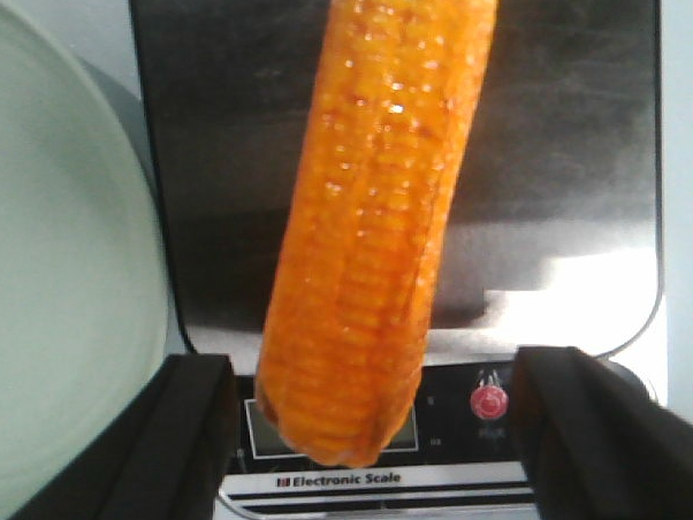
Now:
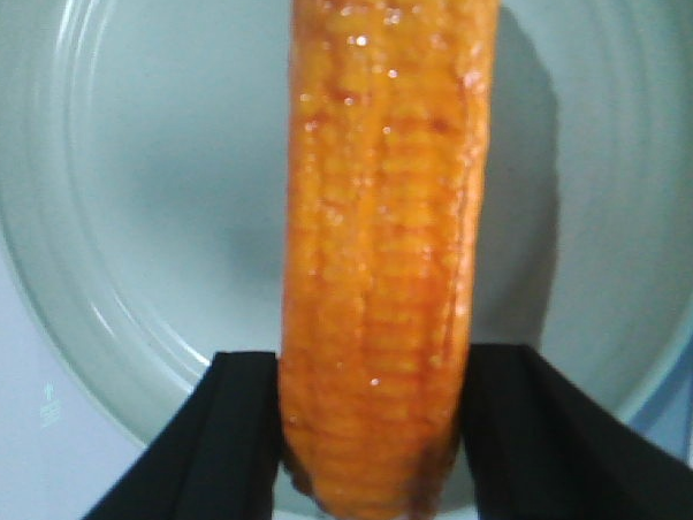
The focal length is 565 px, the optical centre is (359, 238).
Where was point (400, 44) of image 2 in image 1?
moved
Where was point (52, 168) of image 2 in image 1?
out of view
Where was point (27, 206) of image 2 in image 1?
out of view
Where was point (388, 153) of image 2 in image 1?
moved
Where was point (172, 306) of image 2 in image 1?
out of view
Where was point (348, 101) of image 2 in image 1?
moved
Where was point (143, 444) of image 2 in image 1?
out of view
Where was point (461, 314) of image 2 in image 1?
moved
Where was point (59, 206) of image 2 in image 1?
out of view
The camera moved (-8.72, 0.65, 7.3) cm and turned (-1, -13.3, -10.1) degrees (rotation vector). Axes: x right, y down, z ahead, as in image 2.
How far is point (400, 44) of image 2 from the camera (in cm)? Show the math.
In image 1: it moved, so can't triangulate
Depth ≈ 8.6 cm
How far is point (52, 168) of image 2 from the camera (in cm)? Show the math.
In image 1: out of view, so can't triangulate
Depth ≈ 18.3 cm
